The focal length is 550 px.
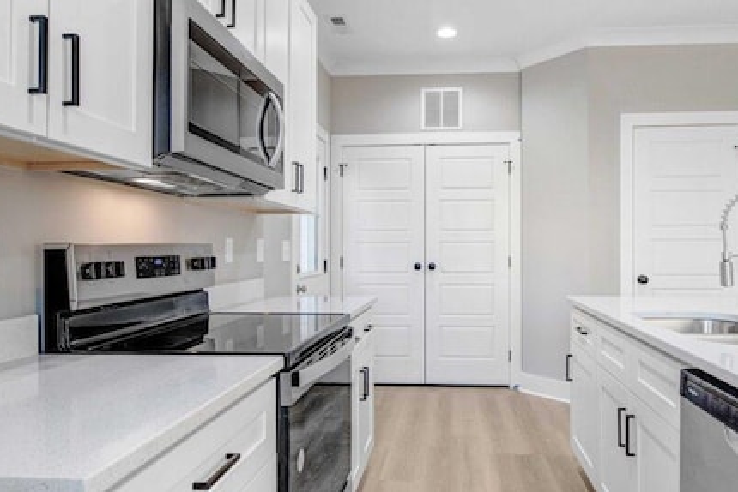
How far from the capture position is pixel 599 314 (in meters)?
2.16

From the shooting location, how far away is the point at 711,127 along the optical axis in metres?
3.79

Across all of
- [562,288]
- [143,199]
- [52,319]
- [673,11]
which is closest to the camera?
[52,319]

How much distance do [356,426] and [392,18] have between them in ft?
9.05

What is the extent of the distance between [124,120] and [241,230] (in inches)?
59.0

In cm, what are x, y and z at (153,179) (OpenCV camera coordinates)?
(-63, -20, 168)

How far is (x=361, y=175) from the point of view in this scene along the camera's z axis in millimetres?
4718

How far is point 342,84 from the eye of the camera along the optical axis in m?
4.76

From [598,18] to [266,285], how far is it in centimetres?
284

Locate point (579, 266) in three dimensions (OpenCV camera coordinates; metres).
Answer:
(1.60, 0.16, 3.99)

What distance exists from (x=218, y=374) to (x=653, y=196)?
365cm

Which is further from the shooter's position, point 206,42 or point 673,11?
point 673,11

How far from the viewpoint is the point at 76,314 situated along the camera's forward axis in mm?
1455

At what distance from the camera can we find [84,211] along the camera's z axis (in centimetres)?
162

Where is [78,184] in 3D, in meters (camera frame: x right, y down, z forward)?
(-0.80, -0.17, 1.59)

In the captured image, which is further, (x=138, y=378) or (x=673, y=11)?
(x=673, y=11)

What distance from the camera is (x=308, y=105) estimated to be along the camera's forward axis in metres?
2.73

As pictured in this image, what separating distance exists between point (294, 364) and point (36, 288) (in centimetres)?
66

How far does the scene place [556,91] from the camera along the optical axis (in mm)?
4158

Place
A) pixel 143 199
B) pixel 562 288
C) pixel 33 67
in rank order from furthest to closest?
pixel 562 288
pixel 143 199
pixel 33 67

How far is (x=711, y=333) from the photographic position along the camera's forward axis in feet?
6.72

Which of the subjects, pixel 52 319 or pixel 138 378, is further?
pixel 52 319

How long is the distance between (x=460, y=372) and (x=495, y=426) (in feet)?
3.53
